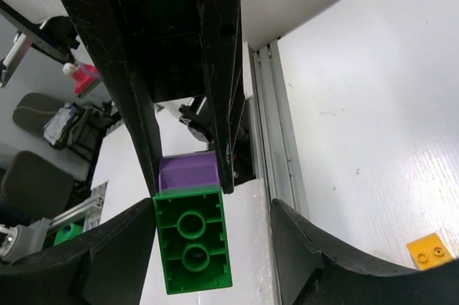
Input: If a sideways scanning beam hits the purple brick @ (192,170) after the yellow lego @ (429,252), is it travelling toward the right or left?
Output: left
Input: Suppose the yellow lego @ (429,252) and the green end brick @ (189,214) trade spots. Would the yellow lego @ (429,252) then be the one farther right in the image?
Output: no
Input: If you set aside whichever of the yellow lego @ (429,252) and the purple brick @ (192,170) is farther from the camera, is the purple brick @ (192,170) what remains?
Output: yes
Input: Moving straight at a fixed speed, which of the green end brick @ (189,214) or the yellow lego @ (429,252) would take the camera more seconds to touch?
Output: the yellow lego
